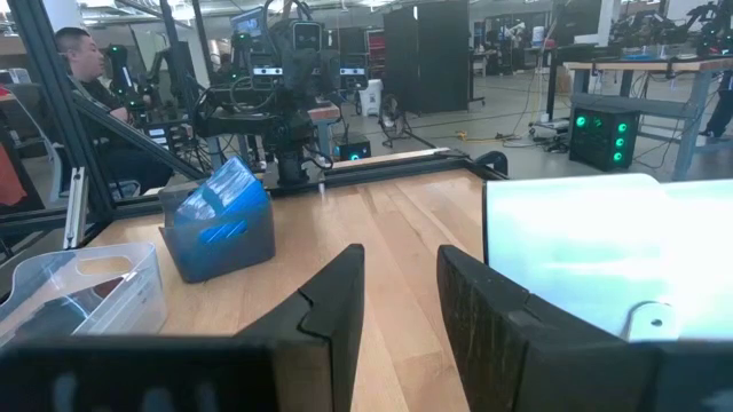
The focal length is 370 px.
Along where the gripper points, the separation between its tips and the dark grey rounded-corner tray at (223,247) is thirty-one centimetres.
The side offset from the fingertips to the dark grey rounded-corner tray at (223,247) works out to eighteen centimetres to the left.
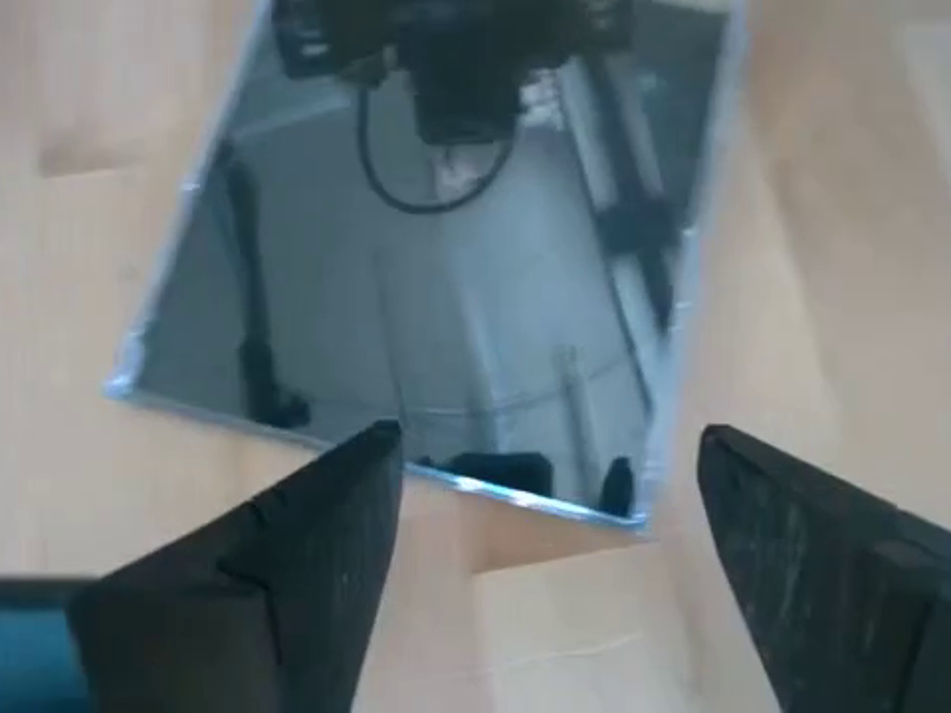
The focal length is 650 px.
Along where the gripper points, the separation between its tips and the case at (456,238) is seven centimetres.
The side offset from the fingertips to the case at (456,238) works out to two centimetres to the left.
